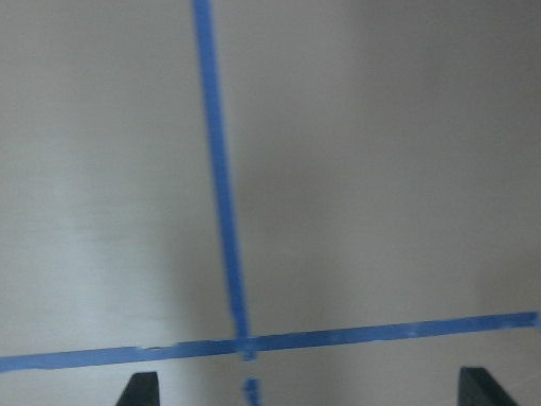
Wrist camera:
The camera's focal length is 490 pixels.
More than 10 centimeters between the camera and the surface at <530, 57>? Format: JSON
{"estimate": true}
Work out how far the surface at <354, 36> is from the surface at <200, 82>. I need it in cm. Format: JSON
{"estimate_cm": 9.2}
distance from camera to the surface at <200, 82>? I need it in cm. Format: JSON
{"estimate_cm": 28.5}
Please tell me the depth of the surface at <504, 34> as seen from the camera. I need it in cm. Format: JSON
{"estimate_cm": 28.6}
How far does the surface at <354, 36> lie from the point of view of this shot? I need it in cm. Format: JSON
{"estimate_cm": 28.4}
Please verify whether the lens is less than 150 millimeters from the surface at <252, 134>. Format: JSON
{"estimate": false}
